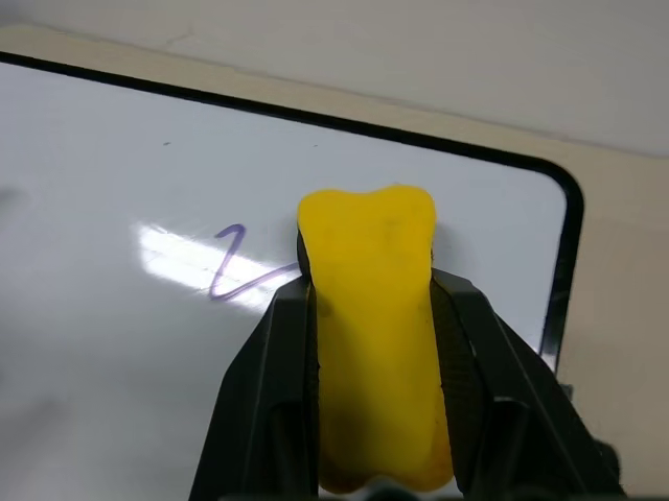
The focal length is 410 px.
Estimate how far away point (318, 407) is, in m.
0.08
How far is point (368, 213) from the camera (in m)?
0.10
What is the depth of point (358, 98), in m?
0.15
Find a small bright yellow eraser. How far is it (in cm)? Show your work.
Pixel: (368, 240)
Edges: (365, 193), (383, 475)
Span in the image = √((383 − 365)² + (475 − 193)²) = 283 px
Physical span ≈ 6.5 cm
Distance = focal length × physical span ÷ span in the image = 410 × 6.5 ÷ 283 = 9.4 cm
